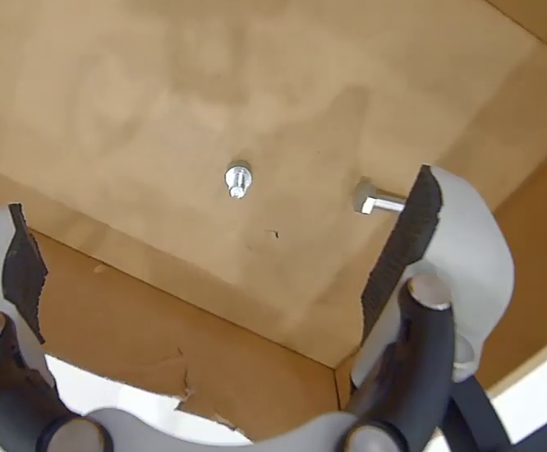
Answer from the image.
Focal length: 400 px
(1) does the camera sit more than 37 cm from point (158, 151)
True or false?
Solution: false
